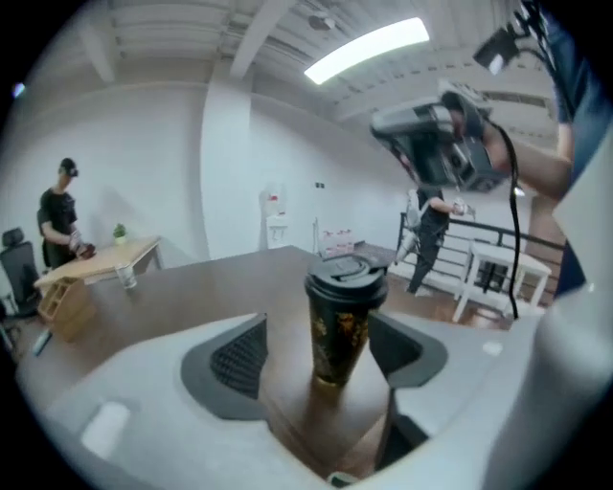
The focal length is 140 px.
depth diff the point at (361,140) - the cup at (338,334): 2619 millimetres
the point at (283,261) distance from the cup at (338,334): 537 millimetres
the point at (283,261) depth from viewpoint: 649 millimetres
